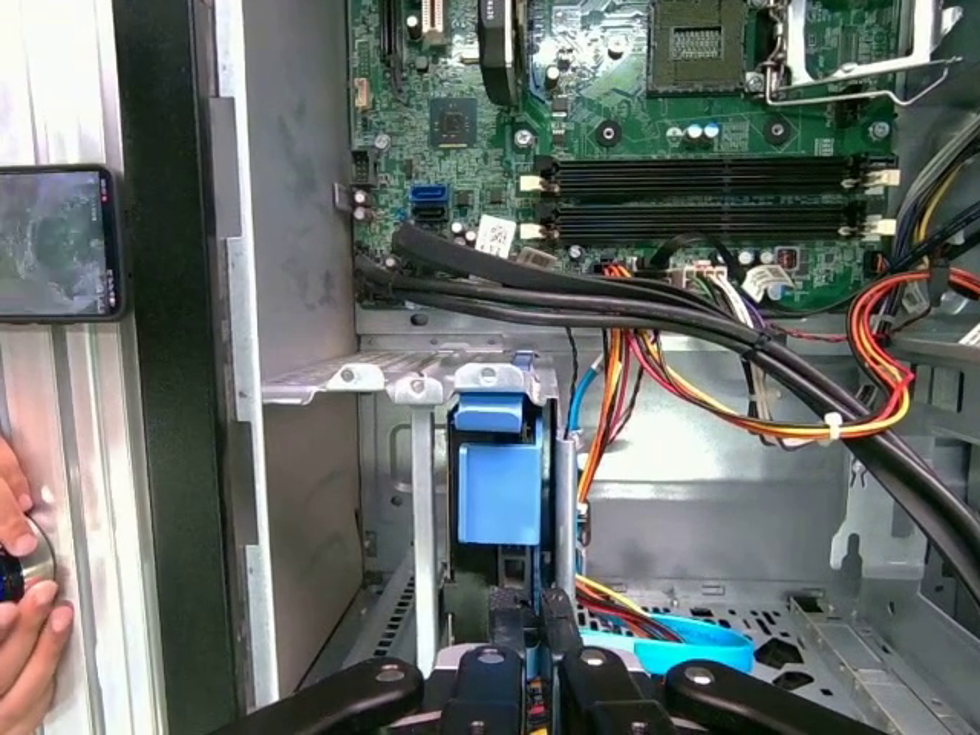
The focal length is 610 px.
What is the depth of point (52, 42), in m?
0.310
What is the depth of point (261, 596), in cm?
15.4
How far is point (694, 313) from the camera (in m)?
0.223
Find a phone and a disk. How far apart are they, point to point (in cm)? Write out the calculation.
Phone: pixel (54, 242), depth ≈ 31.2 cm
Disk: pixel (499, 483), depth ≈ 15.6 cm
Offset in the image plane ≈ 24.9 cm
Depth offset = 31.2 - 15.6 = 15.6 cm
Total distance = √(offset in the image plane² + depth offset²) = √(24.9² + 15.6²) = 29.4 cm
